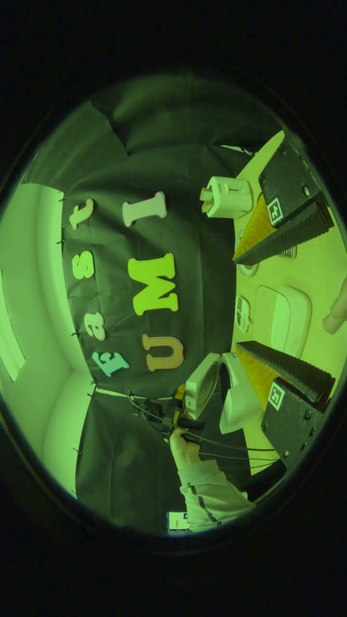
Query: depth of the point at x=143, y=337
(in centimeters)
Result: 103.3 centimeters
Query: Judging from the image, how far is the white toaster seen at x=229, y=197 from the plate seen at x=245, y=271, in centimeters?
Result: 31.3 centimeters
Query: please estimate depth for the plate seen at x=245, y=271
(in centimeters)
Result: 58.6 centimeters
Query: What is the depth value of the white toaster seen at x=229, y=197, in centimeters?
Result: 40.2 centimeters
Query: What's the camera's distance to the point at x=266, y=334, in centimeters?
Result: 45.0 centimeters
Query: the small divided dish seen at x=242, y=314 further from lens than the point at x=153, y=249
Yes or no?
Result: no
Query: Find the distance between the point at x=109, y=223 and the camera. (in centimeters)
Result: 80.6 centimeters
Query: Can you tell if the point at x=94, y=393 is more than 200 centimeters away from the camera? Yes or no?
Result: no
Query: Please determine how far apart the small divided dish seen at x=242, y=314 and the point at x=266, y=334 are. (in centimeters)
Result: 23.4 centimeters
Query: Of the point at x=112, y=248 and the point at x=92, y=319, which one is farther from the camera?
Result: the point at x=92, y=319
